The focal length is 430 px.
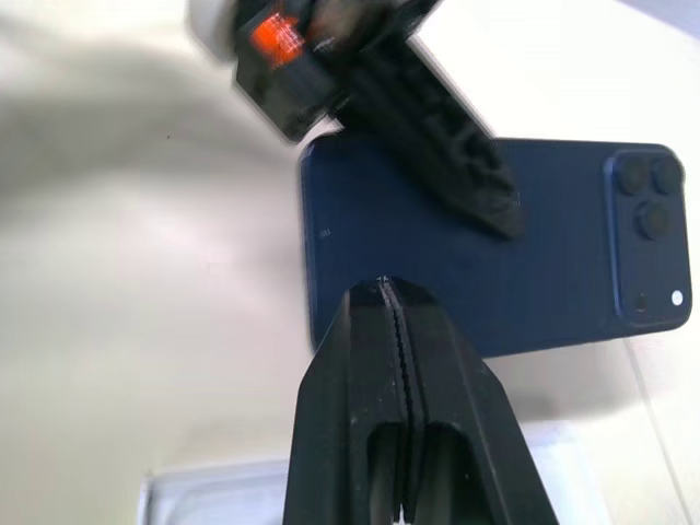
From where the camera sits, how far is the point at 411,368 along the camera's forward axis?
65mm

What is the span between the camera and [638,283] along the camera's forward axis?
0.497 feet

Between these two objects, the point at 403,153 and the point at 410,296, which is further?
the point at 403,153

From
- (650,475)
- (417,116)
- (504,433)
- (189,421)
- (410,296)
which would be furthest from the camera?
(650,475)

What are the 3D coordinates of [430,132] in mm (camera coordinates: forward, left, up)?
(117, -23, 35)

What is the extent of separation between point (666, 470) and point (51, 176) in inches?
13.39

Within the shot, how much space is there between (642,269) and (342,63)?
125mm

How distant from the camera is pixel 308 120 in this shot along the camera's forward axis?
13.3cm

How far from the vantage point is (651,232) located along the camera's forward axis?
149 mm

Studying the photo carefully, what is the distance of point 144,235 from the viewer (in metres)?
0.194

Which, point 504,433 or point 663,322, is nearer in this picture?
point 504,433

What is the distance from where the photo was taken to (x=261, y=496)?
0.159 meters

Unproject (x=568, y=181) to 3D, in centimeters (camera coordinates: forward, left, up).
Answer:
(14.1, -7.3, 2.6)

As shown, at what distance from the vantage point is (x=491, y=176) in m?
0.124

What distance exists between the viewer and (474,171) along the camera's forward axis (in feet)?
0.401

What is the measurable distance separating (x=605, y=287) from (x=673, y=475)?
156 millimetres

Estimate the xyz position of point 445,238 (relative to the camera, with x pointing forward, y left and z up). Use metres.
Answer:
(0.125, -0.029, 0.006)

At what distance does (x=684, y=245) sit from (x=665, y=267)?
0.035 feet

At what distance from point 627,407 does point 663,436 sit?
25 millimetres

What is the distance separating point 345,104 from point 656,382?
0.837 feet

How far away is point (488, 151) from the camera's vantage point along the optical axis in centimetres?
12.3

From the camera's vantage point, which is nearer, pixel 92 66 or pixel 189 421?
pixel 189 421

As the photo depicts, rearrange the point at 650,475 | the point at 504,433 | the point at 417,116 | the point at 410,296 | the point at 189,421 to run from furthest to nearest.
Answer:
the point at 650,475 > the point at 189,421 > the point at 417,116 > the point at 410,296 > the point at 504,433
